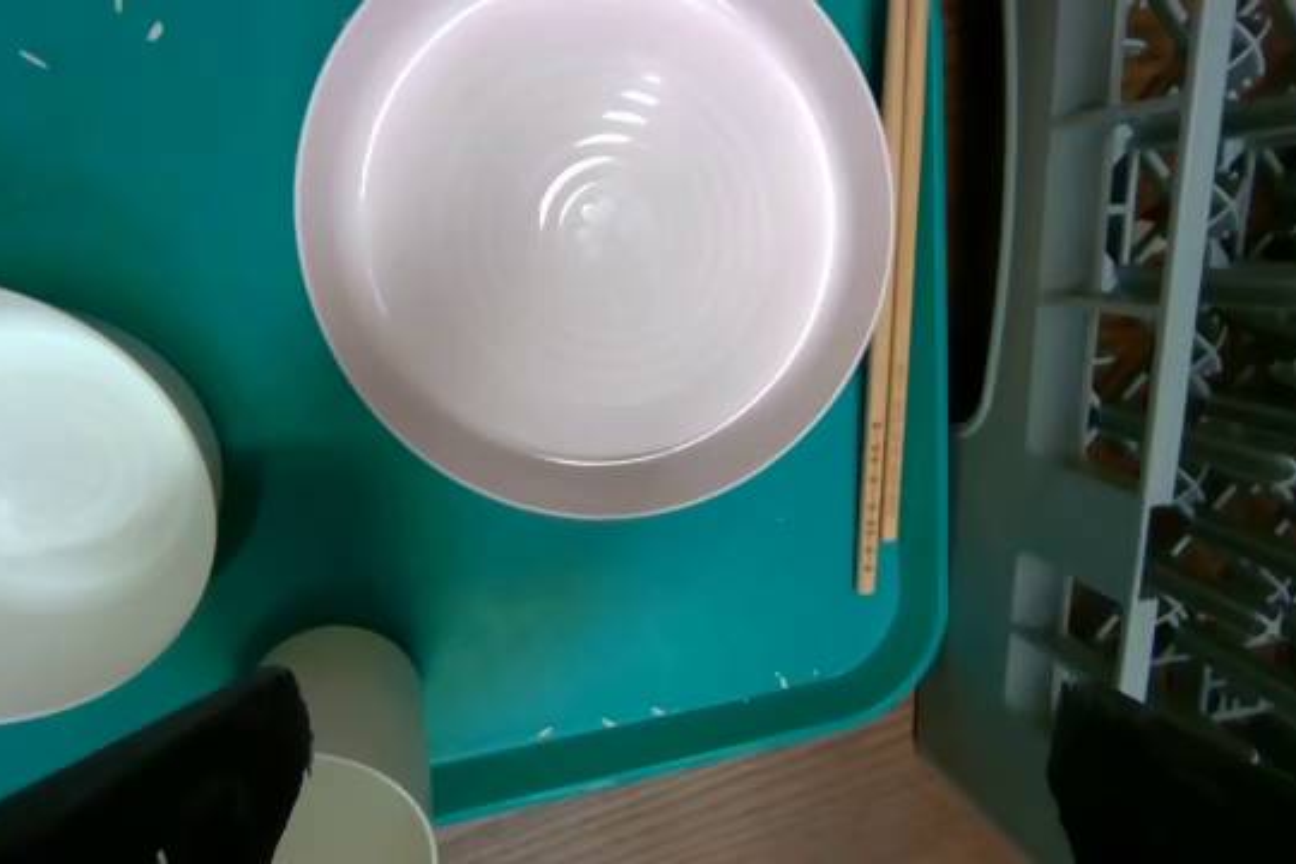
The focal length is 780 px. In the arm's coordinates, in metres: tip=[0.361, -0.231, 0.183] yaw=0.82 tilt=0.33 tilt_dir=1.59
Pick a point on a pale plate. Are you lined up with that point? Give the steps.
Pale plate: at (596, 188)
Going straight down, the gripper lands at: (552, 414)
Error right in the image ≈ 0.017 m
Error up in the image ≈ 0.074 m
Image right, in the arm's axes = (cos(yaw), sin(yaw)) = (cos(0.82), sin(0.82)) = (0.682, 0.731)
Image up, in the arm's axes = (-sin(yaw), cos(yaw)) = (-0.731, 0.682)
Move = error right · image right + error up · image up = 0.017 · (0.682, 0.731) + 0.074 · (-0.731, 0.682) = (-0.042, 0.063) m
Goal = tip + move = (0.361, -0.231) + (-0.042, 0.063) = (0.319, -0.168) m
Distance to move = √((-0.042)² + 0.063²) = 0.076 m
Lined up (within 0.02 m)? 0.076 ≥ 0.02, so no
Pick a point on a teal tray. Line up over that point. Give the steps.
Teal tray: at (106, 164)
Going straight down, the gripper lands at: (552, 414)
Error right in the image ≈ -0.126 m
Error up in the image ≈ 0.078 m
Image right, in the arm's axes = (cos(yaw), sin(yaw)) = (cos(0.82), sin(0.82)) = (0.682, 0.731)
Image up, in the arm's axes = (-sin(yaw), cos(yaw)) = (-0.731, 0.682)
Move = error right · image right + error up · image up = -0.126 · (0.682, 0.731) + 0.078 · (-0.731, 0.682) = (-0.143, -0.039) m
Goal = tip + move = (0.361, -0.231) + (-0.143, -0.039) = (0.218, -0.270) m
Distance to move = √((-0.143)² + (-0.039)²) = 0.148 m
Lined up to begin with (within 0.02 m)? 0.148 ≥ 0.02, so no
